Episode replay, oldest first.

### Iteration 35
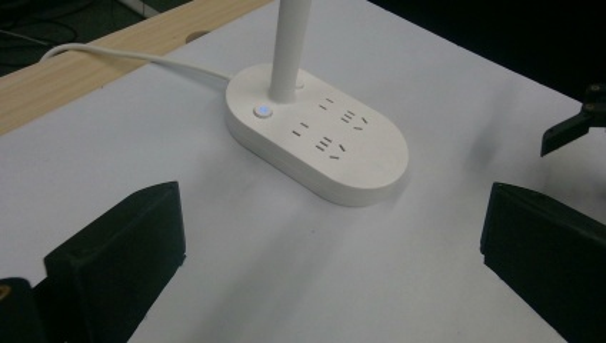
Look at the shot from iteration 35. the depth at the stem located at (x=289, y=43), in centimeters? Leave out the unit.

23.4

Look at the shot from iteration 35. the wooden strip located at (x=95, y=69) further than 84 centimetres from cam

no


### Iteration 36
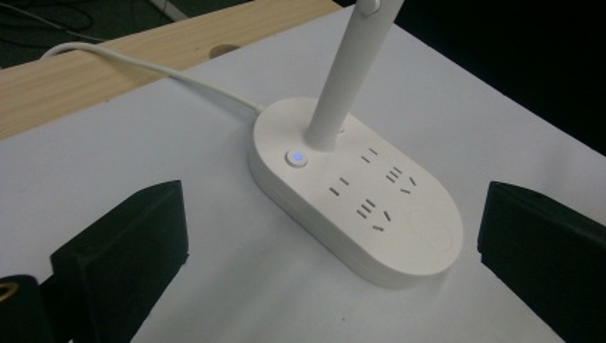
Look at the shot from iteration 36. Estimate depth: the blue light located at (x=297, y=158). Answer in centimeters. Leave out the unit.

22.2

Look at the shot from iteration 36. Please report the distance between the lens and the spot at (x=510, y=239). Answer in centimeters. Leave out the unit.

7.7


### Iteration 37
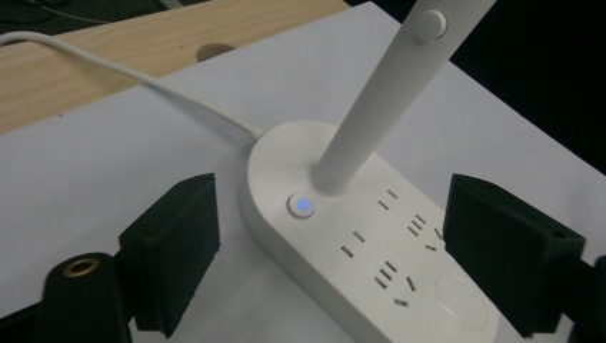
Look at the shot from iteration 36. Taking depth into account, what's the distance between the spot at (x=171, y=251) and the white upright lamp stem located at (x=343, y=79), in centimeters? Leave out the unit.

14.4

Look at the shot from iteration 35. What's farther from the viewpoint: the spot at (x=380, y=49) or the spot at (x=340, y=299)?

spot at (x=380, y=49)

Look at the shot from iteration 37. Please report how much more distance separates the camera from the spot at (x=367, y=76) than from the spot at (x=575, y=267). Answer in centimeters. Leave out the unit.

25.7

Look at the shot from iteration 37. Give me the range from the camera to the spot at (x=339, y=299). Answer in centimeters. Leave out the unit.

16.2

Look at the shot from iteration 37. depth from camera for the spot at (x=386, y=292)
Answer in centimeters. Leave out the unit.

16.6

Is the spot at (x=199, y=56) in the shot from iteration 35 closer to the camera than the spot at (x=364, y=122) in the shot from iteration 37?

no

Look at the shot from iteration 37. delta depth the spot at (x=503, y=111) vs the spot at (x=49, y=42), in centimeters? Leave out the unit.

12.9

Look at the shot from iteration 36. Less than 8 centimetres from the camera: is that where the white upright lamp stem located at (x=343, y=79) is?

no

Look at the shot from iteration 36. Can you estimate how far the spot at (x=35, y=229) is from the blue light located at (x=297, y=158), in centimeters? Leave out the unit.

16.6

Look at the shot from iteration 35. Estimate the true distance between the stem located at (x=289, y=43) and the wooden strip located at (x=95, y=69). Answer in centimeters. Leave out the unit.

24.3

